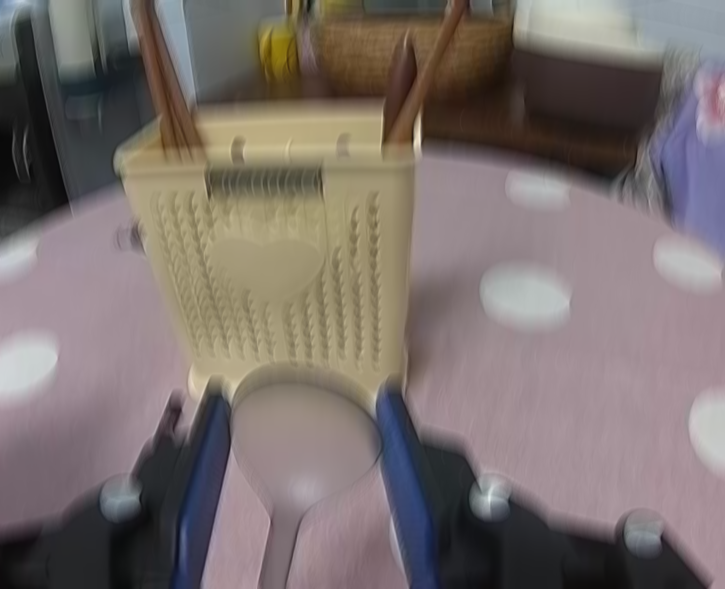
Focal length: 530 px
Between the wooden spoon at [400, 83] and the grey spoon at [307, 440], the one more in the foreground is the grey spoon.
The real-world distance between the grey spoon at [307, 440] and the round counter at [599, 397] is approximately 240mm.
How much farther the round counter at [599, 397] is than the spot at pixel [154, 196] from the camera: 68mm.
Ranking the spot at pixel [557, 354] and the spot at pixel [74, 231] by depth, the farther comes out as the spot at pixel [74, 231].
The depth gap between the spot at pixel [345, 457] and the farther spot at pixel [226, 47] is 865mm.
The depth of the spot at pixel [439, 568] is 69mm.
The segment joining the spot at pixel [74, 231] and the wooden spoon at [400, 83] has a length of 411mm.
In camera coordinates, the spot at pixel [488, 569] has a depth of 67mm.
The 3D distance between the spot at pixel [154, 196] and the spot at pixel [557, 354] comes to 262mm.
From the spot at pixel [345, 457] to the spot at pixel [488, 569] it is 56mm.
